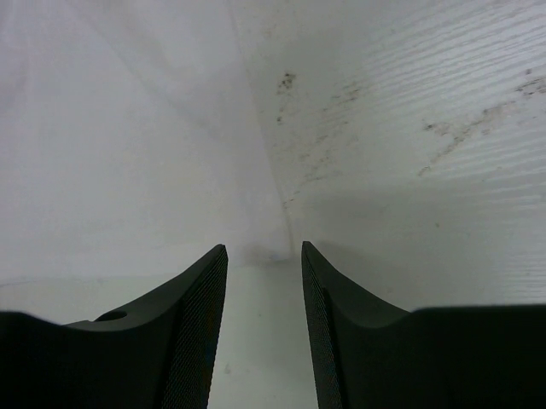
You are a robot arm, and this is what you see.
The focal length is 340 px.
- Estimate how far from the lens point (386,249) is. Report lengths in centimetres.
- 15.2 centimetres
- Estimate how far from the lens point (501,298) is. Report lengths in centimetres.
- 13.5 centimetres
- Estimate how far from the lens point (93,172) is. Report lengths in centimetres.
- 23.2 centimetres
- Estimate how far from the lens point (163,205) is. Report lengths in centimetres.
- 20.8 centimetres
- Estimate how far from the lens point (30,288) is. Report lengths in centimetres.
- 29.5 centimetres
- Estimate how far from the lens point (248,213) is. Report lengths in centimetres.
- 18.1 centimetres
